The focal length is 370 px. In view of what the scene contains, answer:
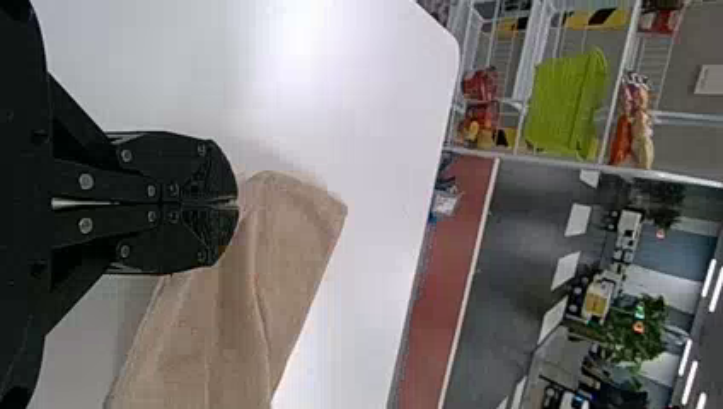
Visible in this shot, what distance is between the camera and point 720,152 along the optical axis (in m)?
1.507

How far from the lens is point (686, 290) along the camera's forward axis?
1076.5 cm

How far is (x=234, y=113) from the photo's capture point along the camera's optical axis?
33.9 centimetres

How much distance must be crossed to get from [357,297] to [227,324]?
0.221 m

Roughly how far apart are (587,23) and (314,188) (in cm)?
198.4

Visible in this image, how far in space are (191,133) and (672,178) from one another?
1347 mm

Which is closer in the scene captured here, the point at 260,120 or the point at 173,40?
the point at 173,40

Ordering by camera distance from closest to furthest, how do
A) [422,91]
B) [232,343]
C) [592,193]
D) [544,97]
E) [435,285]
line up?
[232,343] < [422,91] < [544,97] < [435,285] < [592,193]

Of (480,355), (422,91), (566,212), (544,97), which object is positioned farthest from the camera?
(566,212)

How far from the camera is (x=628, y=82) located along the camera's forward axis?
3.819 feet

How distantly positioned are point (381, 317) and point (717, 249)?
14048 mm

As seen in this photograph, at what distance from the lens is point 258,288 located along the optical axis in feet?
1.206

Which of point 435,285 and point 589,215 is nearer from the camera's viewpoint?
point 435,285

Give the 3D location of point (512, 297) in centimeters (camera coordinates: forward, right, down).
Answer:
(428.3, 175.4, 110.2)

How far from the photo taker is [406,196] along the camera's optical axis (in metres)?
0.571

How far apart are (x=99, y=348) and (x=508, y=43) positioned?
7.389 feet

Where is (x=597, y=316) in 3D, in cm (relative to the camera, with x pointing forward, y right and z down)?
(748.0, 482.2, 231.8)

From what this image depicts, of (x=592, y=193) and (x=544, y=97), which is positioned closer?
(x=544, y=97)

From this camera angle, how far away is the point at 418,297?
2.506 meters

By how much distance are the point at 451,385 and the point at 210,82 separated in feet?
11.959

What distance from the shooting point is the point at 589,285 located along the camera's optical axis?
25.531ft

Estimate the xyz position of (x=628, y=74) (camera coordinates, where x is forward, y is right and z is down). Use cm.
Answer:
(117.9, 86.0, -41.6)

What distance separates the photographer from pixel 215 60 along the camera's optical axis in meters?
0.317
